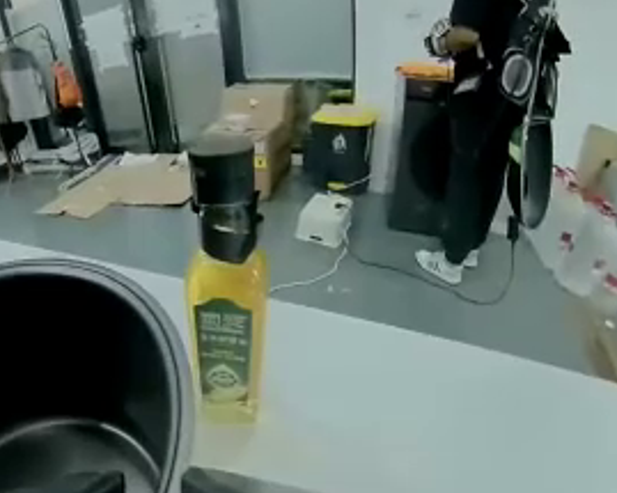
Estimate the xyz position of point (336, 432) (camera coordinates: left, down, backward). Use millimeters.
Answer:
(-29, 141, -259)

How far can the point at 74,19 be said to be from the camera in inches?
100.20

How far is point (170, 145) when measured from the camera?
3170 mm

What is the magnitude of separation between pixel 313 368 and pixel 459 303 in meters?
1.55

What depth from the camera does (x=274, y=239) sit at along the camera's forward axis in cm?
198.7

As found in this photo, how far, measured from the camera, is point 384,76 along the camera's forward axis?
250.2cm

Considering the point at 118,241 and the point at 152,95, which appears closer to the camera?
the point at 118,241

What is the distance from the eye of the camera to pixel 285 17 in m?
2.58

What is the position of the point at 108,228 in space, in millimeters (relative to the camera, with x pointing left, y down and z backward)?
(1277, -154, -2023)

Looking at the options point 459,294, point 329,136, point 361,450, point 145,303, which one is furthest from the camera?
point 329,136

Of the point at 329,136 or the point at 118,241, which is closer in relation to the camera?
the point at 118,241

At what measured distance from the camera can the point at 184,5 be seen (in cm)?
251.9

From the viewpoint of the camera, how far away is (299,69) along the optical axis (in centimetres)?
278.7

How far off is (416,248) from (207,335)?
194.2 cm

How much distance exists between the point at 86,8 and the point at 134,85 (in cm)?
90.8

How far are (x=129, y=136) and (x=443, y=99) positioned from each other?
278.2 cm

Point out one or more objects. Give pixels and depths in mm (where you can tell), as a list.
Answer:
- person (485, 88)
- bottle (225, 312): 189 mm
- pot (1, 386): 133 mm

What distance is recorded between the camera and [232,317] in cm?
19.0
